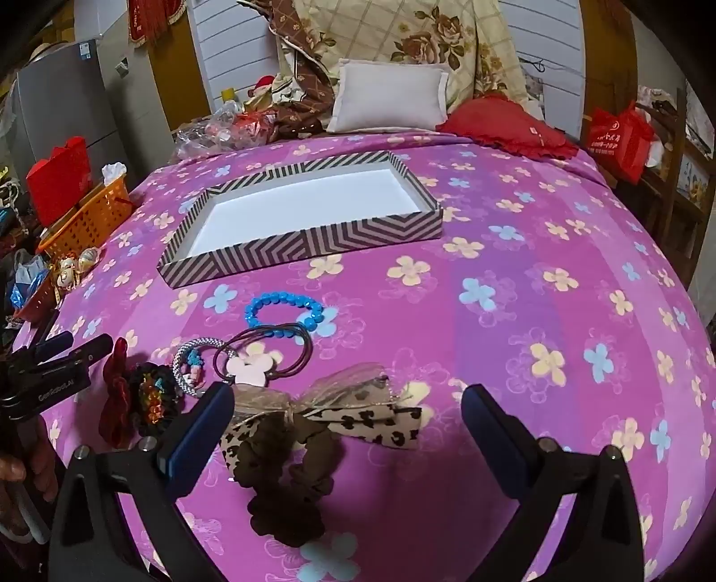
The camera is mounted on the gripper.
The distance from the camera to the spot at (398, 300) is 23.0 cm.
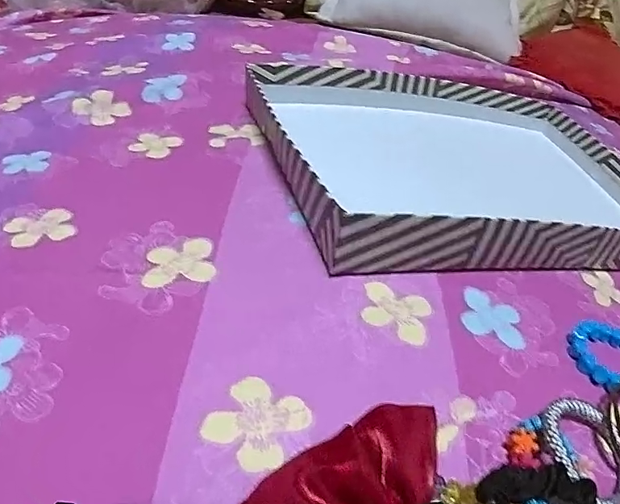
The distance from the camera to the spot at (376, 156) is 35.6 cm.
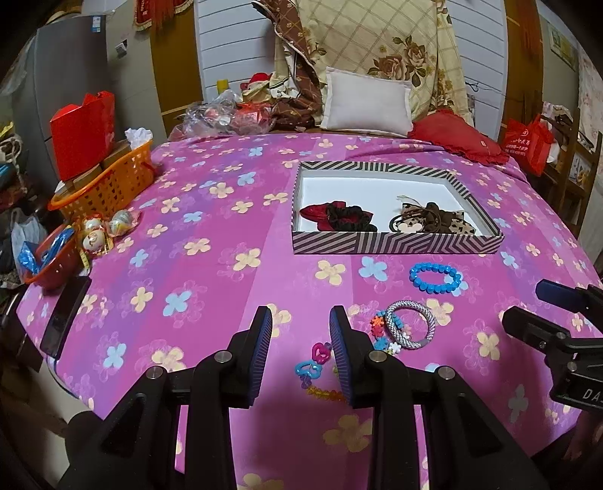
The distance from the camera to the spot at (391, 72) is 79.5 cm.
